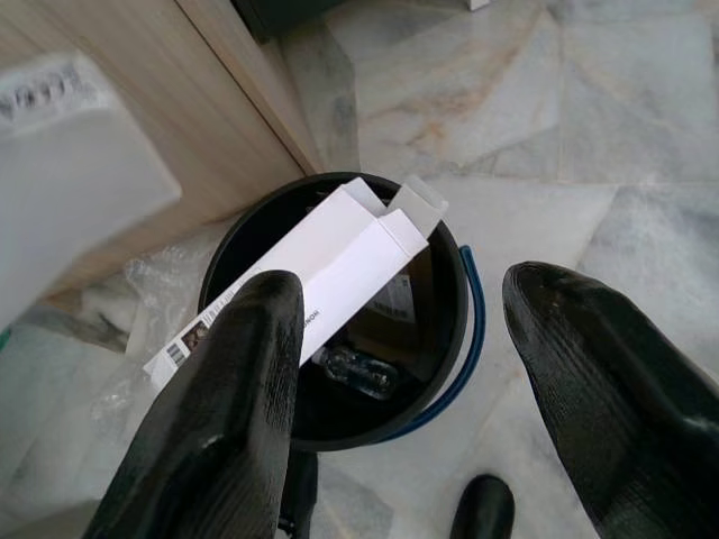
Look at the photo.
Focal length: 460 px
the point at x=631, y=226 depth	68.5 cm.
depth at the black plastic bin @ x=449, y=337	46.0 cm.
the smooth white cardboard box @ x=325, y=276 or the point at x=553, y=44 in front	The smooth white cardboard box @ x=325, y=276.
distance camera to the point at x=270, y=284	8.6 cm.
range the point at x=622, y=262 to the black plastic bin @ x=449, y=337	37.5 cm.
